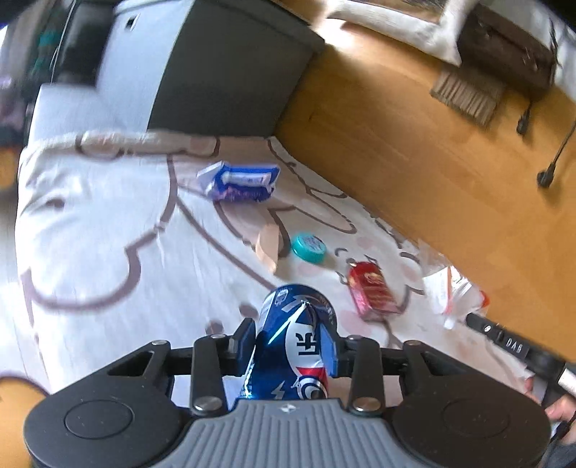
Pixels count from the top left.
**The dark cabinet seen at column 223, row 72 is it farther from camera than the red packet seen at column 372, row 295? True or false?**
true

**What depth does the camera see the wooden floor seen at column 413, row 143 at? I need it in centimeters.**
Looks like 47.6 cm.

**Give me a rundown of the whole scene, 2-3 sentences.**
A black gripper is at the bottom of the view, with a shiny dark blue item with red and white markings between its jaws. Past it, a few small items, including a crumpled blue one, a round teal one and a red one, are scattered on a white rug or cloth with gray lines. There's a dark boxy piece of furniture at the back, and an orange-brown wood-like surface with cables and a bag-like item on the right.

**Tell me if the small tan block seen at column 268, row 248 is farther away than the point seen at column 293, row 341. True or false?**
true

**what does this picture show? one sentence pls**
A black gripper over a white, gray-lined rug or cloth with small colorful items scattered on it, next to an orange-brown surface with some cables.

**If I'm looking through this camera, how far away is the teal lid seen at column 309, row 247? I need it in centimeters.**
36.5 cm from the camera.

